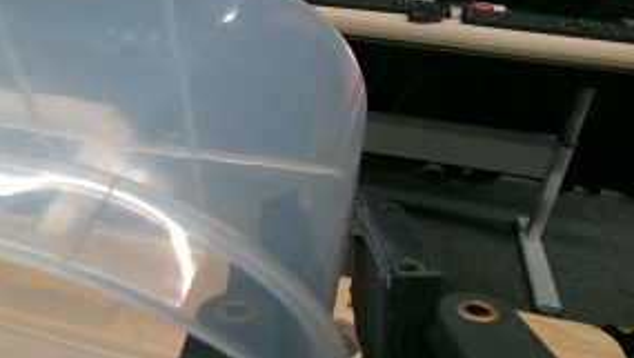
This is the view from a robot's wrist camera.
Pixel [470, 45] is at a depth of one hundred five centimetres.
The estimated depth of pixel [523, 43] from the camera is one hundred nine centimetres.
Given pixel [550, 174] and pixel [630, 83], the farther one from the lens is pixel [550, 174].
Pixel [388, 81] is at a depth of one hundred ninety centimetres.
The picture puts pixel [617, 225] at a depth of one hundred eighty-nine centimetres.
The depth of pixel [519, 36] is one hundred fifteen centimetres.
